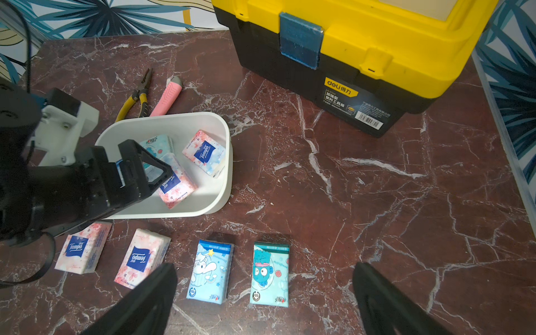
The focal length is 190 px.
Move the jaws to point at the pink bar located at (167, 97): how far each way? left 21 centimetres; up 3 centimetres
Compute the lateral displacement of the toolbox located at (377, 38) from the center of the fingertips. right 12 centimetres
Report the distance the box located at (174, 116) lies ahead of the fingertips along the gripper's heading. 27 centimetres
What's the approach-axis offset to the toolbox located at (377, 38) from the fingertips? 18 centimetres
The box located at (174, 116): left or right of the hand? left
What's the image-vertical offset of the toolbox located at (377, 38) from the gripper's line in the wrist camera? up 11 centimetres
